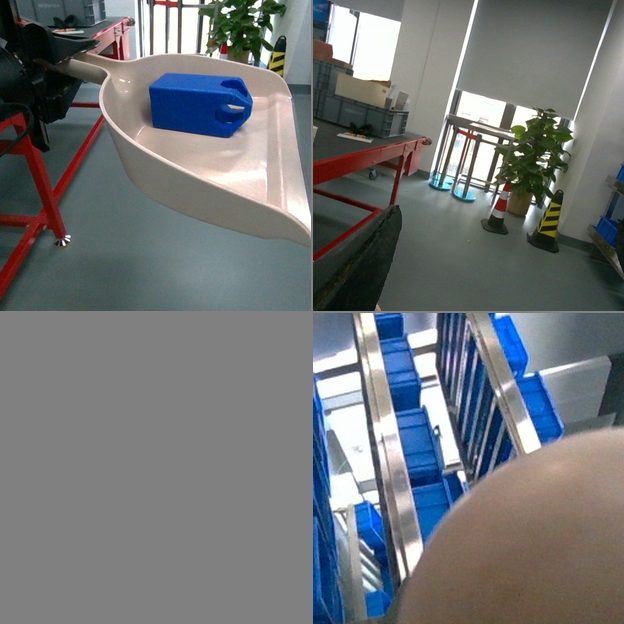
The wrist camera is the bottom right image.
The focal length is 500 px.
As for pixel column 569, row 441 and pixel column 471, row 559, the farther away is pixel column 569, row 441.
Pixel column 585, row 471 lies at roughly 73 millimeters from the camera.
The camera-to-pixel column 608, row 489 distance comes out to 70 millimeters.
